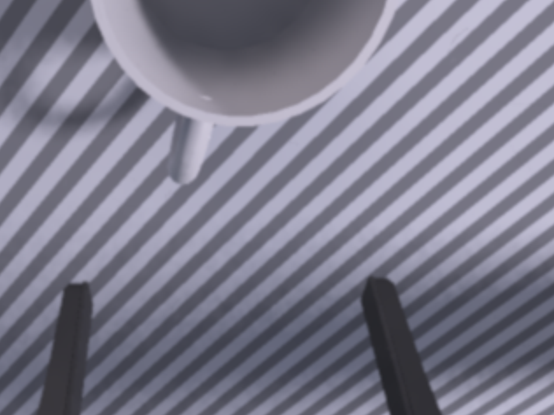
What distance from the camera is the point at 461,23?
0.852 feet

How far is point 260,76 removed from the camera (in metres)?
0.21

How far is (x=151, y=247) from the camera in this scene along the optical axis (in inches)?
11.47

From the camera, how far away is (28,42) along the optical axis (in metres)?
0.24

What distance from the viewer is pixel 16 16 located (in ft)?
0.76

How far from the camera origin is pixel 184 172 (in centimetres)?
19.1

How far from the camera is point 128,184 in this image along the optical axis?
0.898ft

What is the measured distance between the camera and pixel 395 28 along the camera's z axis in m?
0.26
